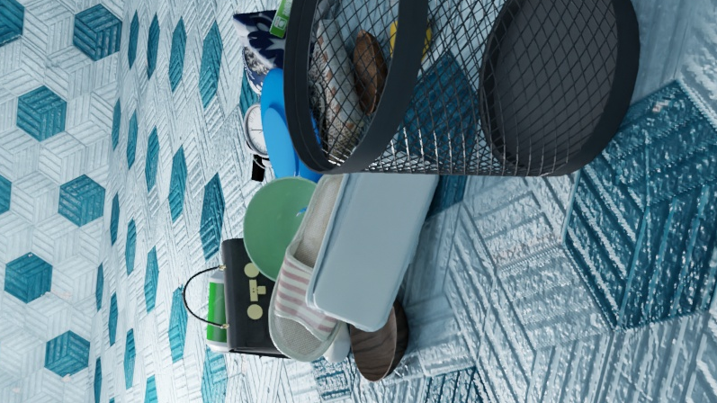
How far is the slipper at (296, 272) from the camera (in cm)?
107.3
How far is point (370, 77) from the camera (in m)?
1.044
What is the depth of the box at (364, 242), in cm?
97.9
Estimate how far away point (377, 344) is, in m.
0.977
